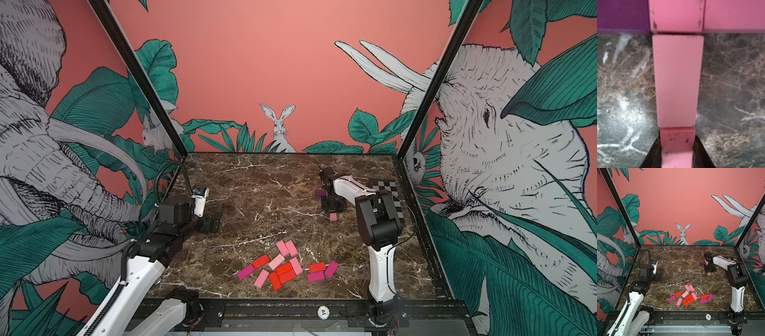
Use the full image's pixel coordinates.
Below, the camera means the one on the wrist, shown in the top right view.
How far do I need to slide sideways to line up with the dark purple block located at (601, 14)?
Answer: left 0.039 m
